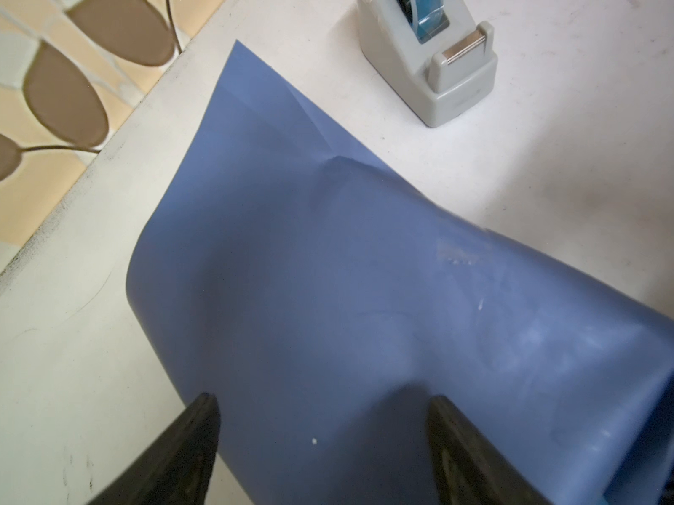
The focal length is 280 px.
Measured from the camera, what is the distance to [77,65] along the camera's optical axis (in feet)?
0.974

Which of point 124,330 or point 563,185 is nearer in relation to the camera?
point 563,185

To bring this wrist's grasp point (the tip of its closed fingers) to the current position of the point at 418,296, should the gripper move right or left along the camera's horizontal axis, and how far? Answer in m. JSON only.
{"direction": "right", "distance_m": 0.036}

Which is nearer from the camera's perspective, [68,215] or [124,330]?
[124,330]

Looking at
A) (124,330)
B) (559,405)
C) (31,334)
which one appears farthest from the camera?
(31,334)

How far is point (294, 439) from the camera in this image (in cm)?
10.7

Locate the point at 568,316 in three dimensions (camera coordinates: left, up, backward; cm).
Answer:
(-7.6, -2.0, -9.7)

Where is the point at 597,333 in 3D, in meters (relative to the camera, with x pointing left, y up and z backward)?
(-0.083, -0.024, -0.094)

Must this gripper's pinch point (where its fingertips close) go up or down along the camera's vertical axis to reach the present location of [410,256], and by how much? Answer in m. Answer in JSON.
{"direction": "up", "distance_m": 0.049}

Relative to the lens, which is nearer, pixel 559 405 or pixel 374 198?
pixel 559 405

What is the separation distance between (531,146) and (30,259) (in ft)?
1.647

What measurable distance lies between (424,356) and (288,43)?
0.306m

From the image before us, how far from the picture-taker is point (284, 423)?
10.9 cm

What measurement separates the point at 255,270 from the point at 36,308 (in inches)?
12.72

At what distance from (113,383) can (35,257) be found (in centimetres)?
20.2

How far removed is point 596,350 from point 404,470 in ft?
0.234

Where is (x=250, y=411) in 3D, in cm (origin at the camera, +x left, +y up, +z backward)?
(3.6, -6.1, -11.4)

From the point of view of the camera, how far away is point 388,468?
0.098 m

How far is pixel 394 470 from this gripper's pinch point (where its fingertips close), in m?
0.031

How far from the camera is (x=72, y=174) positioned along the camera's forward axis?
13.50 inches

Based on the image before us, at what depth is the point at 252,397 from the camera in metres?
0.115

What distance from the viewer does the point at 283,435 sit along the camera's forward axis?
0.108 meters

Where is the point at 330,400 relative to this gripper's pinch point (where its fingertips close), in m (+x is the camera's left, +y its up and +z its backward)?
(-0.003, -0.002, -0.014)

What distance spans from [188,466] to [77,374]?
262 millimetres

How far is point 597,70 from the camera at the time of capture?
0.193m

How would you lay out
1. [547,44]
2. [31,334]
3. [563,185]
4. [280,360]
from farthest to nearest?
[31,334] > [547,44] > [563,185] > [280,360]

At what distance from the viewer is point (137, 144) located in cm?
31.0
